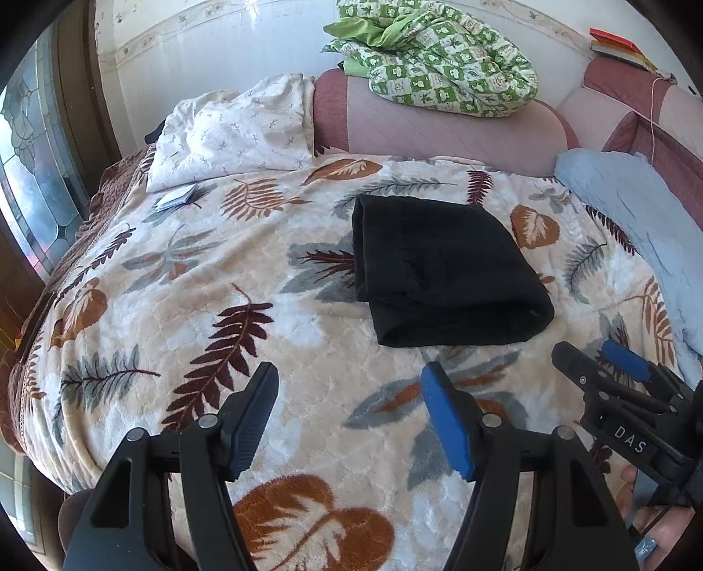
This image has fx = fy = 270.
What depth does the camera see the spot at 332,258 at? It's about 0.314 meters away.
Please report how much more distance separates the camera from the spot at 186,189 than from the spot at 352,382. It's 0.221 meters deeper.
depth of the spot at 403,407 I'd estimate 0.196 meters.
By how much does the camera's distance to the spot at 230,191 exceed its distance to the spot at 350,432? 0.255 meters behind.
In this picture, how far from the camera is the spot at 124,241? The depth is 0.359 meters.
